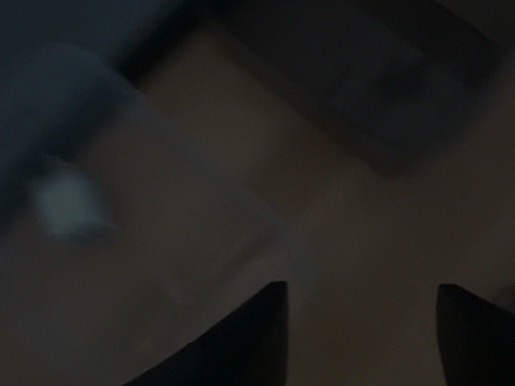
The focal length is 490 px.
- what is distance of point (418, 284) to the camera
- 29.1 cm
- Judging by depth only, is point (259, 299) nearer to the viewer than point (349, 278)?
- yep
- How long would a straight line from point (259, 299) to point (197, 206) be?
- 23.5 cm
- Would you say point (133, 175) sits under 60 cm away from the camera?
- yep
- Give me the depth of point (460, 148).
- 30.9 cm
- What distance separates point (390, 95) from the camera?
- 32.1 cm
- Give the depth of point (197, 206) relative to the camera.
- 32.6 cm
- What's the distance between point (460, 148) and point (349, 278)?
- 11.3 cm
